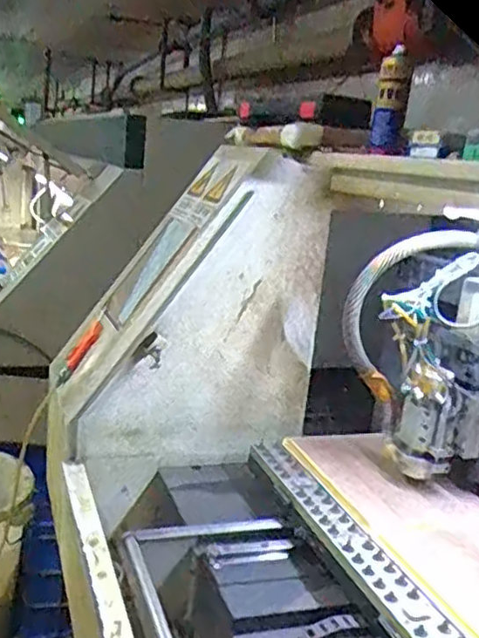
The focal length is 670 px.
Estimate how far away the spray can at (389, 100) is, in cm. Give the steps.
Opposite edges: (397, 45), (385, 154)
Real span ≈ 22.5 cm
Apparent span = √((397 - 385)² + (154 - 45)²) = 110 px
Distance = focal length × real span / apparent span = 670 × 22.5 / 110 = 137.0 cm
